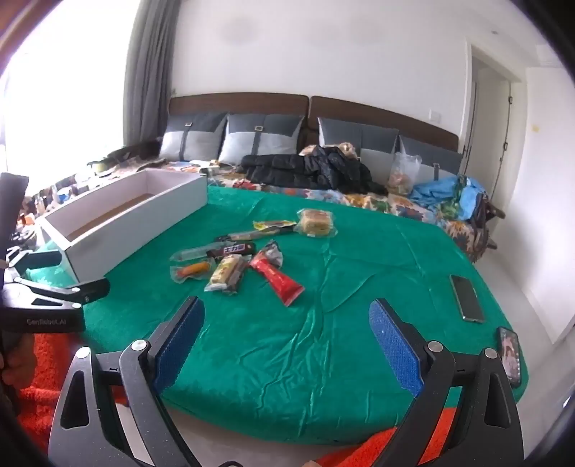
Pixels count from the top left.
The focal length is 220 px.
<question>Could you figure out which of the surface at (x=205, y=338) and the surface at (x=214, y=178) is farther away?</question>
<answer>The surface at (x=214, y=178)</answer>
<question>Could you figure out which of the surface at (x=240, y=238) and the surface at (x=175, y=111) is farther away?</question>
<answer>The surface at (x=175, y=111)</answer>
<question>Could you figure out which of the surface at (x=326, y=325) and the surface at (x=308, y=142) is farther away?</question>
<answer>The surface at (x=308, y=142)</answer>
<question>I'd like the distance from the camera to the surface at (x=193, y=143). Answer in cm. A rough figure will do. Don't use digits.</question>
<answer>One hundred fifty centimetres</answer>
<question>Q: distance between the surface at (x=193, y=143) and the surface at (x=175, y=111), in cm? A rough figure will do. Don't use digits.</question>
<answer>Fifty-three centimetres</answer>
